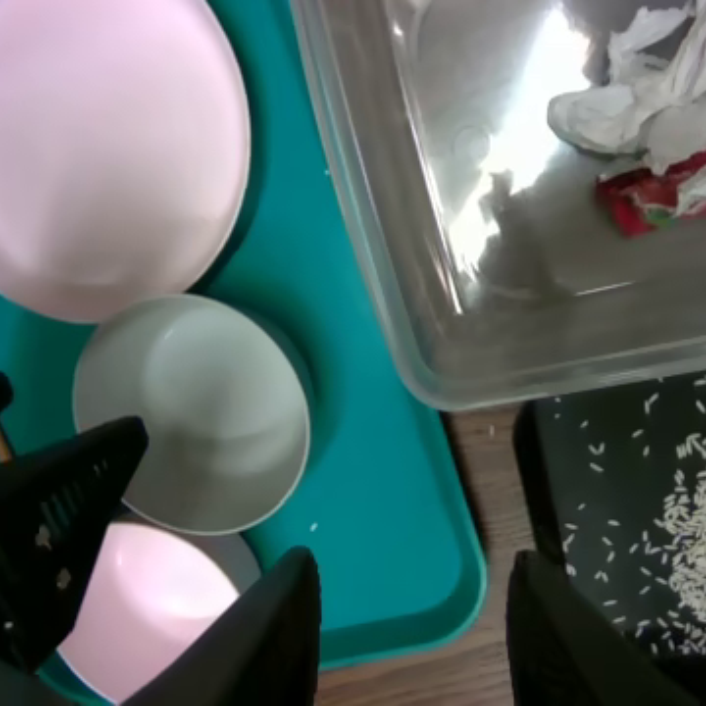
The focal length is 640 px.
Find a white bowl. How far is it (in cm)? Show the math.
Pixel: (183, 365)
Edges: (130, 310), (263, 518)
Span in pixels = sqrt((263 - 130)**2 + (518 - 310)**2) = 247 px
Physical span ~ 12.3 cm
Depth = focal length * physical span / span in pixels = 640 * 12.3 / 247 = 31.9 cm
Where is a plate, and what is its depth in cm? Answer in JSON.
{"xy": [73, 114], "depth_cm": 31.7}
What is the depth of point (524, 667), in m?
0.083
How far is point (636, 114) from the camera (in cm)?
25.5
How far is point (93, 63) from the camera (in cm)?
30.9
